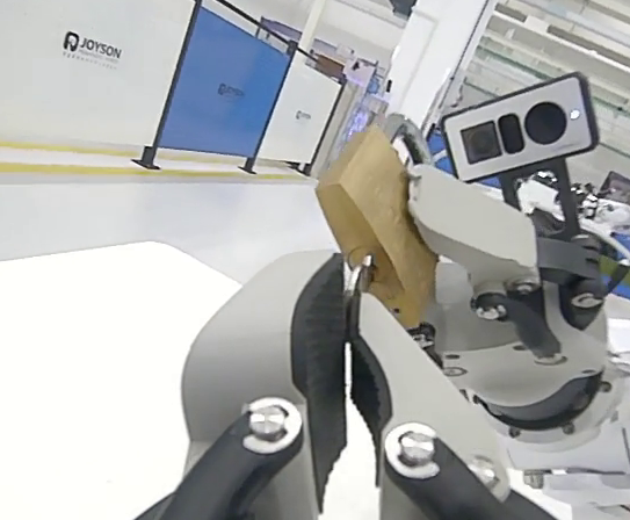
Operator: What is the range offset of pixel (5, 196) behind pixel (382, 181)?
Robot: About 83.6 inches.
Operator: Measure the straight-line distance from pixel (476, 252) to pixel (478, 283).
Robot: About 0.8 inches.
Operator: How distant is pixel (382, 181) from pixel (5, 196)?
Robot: About 96.7 inches.
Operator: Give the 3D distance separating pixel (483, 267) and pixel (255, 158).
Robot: About 189.9 inches.
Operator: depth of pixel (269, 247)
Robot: About 122.0 inches.
